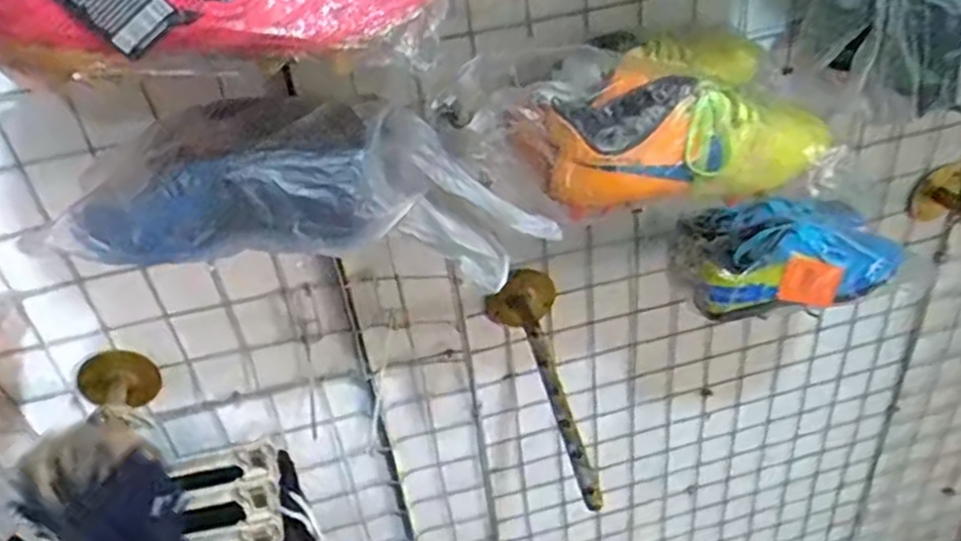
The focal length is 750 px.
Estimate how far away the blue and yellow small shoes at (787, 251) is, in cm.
70.0
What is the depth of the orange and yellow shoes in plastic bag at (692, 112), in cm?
56.2
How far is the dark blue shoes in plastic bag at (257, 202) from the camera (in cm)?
52.5
